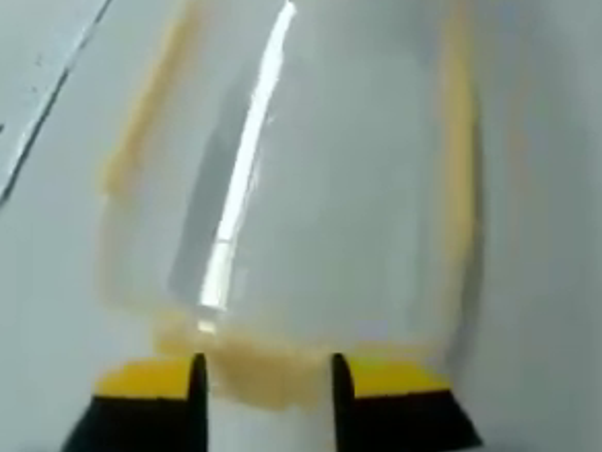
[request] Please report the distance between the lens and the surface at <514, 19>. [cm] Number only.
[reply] 28.8
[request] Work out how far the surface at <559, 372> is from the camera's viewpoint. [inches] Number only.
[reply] 7.8
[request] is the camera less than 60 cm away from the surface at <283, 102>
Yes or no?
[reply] yes
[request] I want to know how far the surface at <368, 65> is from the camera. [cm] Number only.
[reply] 27.9
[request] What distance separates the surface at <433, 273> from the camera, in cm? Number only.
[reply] 22.5
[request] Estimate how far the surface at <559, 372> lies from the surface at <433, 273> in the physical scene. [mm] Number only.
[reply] 95
